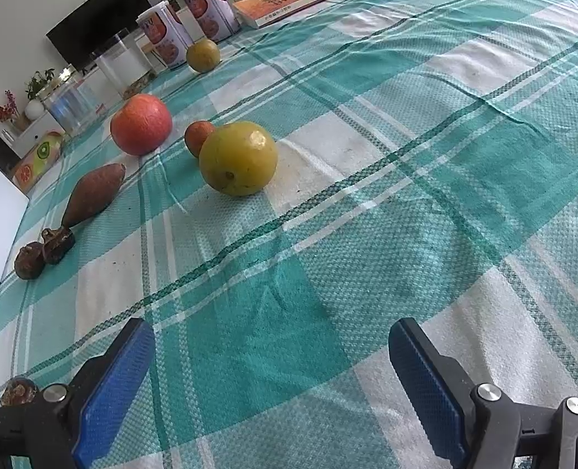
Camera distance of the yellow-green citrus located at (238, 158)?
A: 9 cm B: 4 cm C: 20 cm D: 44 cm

C

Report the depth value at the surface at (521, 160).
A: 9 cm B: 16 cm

B

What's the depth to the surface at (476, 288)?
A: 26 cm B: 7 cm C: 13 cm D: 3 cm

C

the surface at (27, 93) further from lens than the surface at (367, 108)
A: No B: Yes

B

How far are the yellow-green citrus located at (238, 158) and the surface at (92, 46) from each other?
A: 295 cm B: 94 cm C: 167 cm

A

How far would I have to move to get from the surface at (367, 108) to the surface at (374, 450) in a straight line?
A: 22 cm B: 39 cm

A

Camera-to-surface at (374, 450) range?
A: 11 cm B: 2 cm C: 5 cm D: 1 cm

A

